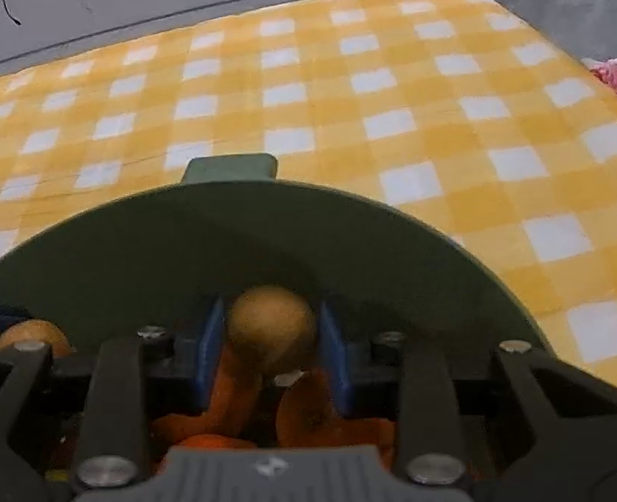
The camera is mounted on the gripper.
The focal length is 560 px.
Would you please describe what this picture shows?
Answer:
A robotic gripper is holding a round, brownish object over a dark green container with orange and reddish items inside, set on a yellow and white checkered cloth.
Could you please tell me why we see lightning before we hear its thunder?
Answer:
Light travels through air much faster than sound does.
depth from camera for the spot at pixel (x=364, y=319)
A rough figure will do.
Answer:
approx. 18 centimetres
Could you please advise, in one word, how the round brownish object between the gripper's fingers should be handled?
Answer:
Gently
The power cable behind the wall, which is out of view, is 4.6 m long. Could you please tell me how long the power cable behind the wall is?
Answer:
4.6 m
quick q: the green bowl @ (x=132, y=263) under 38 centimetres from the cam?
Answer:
yes
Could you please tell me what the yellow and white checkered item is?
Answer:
It is a tablecloth.
